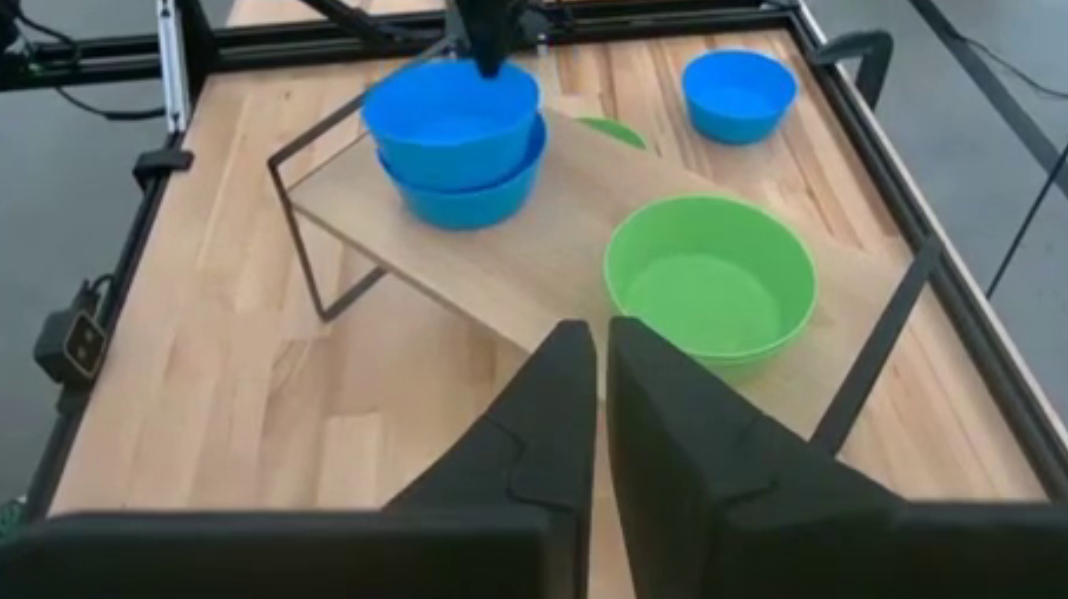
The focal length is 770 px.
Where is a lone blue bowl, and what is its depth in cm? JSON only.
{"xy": [739, 90], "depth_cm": 83.3}
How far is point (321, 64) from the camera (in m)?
0.94
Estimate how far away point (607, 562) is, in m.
0.52
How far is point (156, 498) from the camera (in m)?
0.56
